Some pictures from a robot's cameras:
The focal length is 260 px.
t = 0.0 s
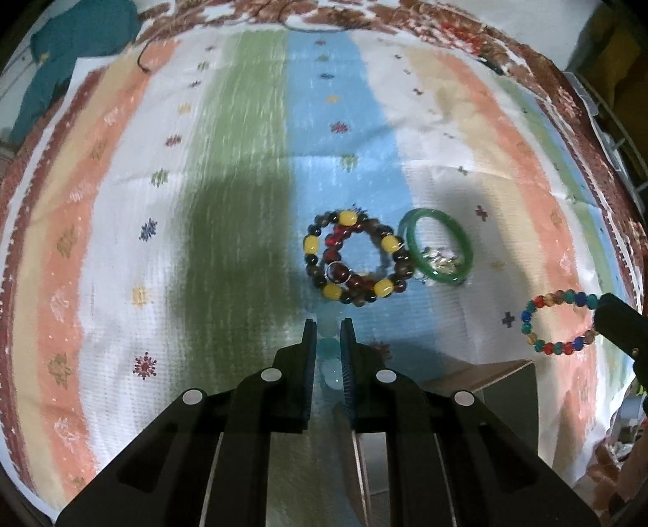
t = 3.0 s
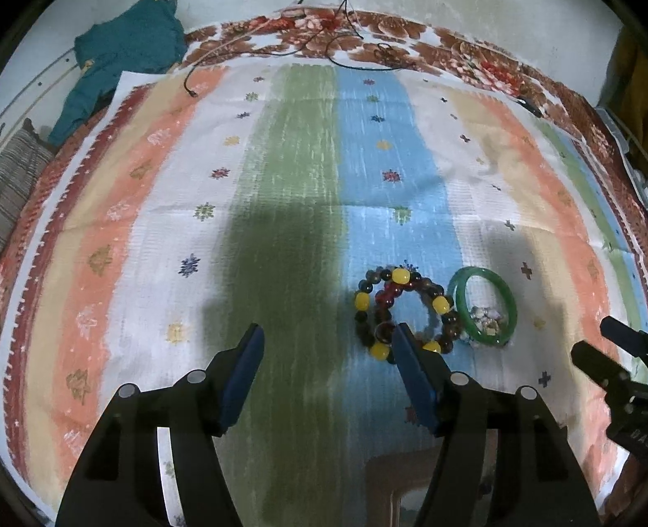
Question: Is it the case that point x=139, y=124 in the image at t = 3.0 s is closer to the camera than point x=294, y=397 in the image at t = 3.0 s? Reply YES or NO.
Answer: NO.

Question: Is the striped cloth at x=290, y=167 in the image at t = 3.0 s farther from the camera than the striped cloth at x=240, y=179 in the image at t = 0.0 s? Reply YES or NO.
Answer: YES.

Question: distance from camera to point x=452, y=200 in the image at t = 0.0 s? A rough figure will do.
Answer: About 238 mm.

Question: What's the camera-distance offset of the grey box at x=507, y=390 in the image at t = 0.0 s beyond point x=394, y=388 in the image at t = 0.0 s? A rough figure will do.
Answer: About 49 mm.

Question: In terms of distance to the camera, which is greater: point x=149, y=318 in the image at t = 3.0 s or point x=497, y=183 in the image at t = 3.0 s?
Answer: Point x=497, y=183 in the image at t = 3.0 s.

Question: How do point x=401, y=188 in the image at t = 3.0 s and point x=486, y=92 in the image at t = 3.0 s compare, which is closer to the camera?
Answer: Point x=401, y=188 in the image at t = 3.0 s.

